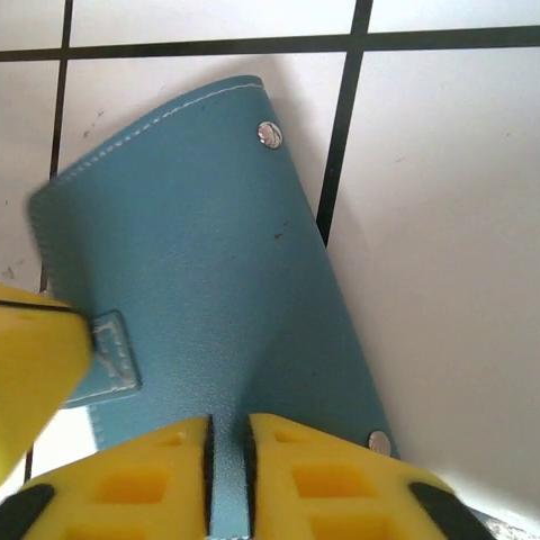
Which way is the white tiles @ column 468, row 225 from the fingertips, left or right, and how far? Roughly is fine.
Just about 2 in right.

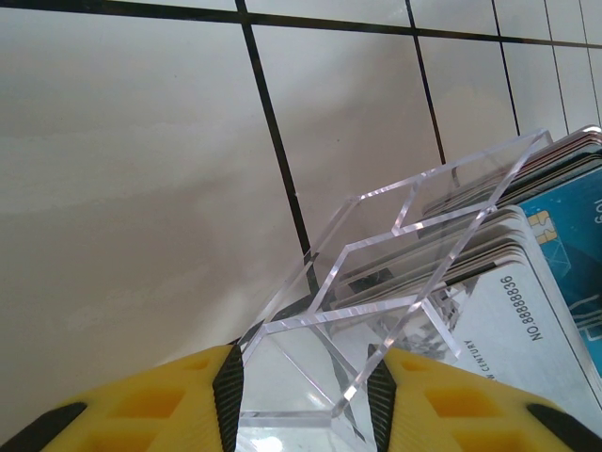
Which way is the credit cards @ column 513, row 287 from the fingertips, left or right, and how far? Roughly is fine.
Just about 2 in right.

